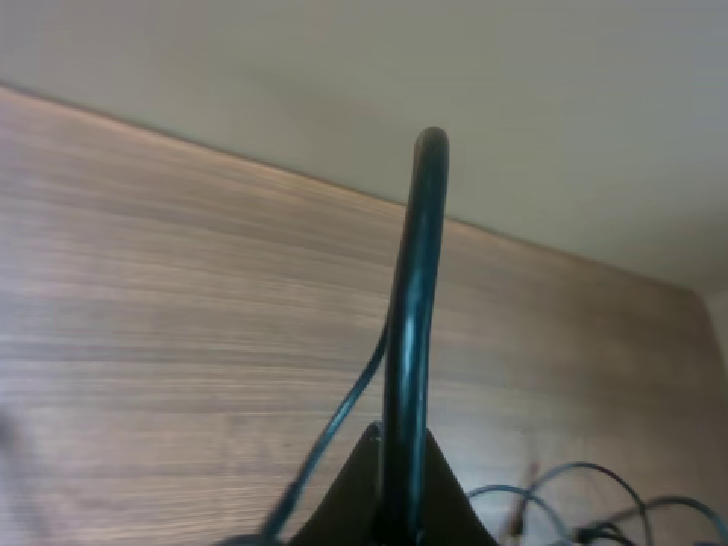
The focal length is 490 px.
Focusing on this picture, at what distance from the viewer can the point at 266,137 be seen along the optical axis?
542mm

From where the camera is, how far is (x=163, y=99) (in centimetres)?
49.3

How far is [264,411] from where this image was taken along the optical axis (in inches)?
18.60

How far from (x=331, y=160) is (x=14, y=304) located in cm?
33.1

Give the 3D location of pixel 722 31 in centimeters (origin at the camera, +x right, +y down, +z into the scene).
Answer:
(31.6, -21.4, 40.6)

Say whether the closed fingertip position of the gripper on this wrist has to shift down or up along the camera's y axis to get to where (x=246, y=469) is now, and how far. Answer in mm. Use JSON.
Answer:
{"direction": "down", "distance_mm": 141}

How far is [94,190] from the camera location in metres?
0.478

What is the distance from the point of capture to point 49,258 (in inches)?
17.28

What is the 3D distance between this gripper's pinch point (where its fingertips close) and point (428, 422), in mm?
479

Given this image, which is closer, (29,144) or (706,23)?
(706,23)

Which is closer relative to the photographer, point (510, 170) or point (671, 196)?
point (510, 170)

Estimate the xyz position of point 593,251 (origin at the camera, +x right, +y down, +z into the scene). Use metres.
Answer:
(0.383, -0.037, 0.790)

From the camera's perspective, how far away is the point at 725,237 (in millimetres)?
747

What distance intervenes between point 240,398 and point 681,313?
0.848 m

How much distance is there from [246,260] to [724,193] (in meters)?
0.635

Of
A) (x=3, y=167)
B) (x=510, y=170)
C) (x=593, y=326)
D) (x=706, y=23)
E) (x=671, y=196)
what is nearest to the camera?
(x=706, y=23)

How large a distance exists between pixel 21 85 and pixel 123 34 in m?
0.131

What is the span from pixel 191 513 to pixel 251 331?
16.6 centimetres

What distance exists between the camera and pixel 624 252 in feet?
2.615

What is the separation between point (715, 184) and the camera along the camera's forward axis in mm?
617

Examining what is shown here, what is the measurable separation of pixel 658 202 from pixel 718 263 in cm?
30.1

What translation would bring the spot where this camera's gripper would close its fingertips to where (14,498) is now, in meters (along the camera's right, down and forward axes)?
(-0.256, 0.127, 0.274)

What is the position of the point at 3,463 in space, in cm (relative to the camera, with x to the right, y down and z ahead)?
(-26.0, 13.8, 37.4)

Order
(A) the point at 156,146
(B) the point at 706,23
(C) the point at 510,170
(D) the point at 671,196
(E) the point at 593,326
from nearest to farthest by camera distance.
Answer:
(B) the point at 706,23
(A) the point at 156,146
(C) the point at 510,170
(D) the point at 671,196
(E) the point at 593,326

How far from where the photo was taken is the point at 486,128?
0.525 m

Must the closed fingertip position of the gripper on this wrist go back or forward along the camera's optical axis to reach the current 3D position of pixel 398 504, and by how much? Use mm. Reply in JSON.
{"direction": "back", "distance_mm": 31}

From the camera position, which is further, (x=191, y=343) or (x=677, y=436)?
(x=677, y=436)
